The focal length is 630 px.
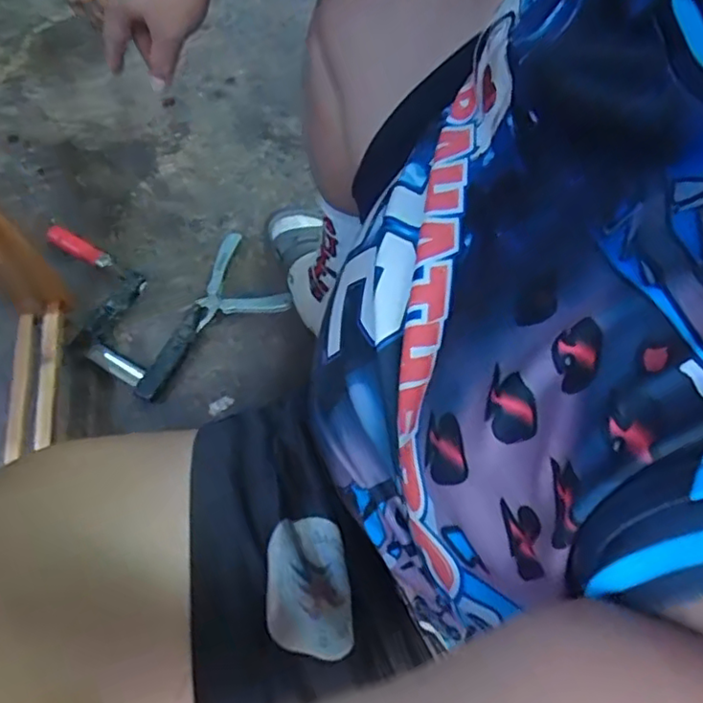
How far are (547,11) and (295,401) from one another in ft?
0.945

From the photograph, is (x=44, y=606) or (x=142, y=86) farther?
(x=142, y=86)

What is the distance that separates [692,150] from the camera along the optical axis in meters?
0.174

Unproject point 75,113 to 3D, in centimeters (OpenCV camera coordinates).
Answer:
(-45.0, -38.7, 102.5)

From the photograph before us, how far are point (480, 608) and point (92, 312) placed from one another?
2.611 feet

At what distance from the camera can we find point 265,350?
89.6cm

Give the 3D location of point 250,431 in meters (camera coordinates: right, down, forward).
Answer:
(-0.067, 0.053, 0.419)

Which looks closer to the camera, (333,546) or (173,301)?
(333,546)

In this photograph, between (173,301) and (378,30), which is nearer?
(378,30)

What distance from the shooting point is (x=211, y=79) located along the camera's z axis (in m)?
1.061

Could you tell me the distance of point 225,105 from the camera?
106.3 cm

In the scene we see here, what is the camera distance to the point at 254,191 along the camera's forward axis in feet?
3.223

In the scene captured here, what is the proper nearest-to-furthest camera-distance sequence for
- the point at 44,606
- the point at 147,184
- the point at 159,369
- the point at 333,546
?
the point at 44,606
the point at 333,546
the point at 159,369
the point at 147,184

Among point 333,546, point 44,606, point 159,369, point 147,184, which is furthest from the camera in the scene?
point 147,184

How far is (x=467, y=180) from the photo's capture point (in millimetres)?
306

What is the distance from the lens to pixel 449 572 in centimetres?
23.3

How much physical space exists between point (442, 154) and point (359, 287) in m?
0.083

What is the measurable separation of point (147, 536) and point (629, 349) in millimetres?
299

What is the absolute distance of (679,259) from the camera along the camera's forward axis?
0.525 ft

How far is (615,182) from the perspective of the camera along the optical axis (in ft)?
0.654

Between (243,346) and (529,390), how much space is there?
0.733 metres

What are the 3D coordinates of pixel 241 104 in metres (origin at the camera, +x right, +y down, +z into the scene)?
(-0.185, -0.417, 1.065)

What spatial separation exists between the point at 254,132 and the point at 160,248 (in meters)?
0.253
